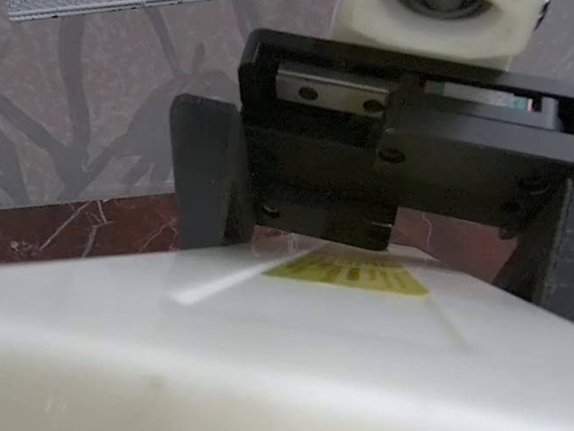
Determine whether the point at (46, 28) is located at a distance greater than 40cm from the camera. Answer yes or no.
yes
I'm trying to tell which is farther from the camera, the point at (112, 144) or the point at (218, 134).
point at (112, 144)
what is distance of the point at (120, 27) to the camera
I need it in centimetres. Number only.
63.8
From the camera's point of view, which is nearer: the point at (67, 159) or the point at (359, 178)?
point at (359, 178)
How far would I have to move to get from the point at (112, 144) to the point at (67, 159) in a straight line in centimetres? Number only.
6.1
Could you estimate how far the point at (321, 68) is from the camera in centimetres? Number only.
17.5
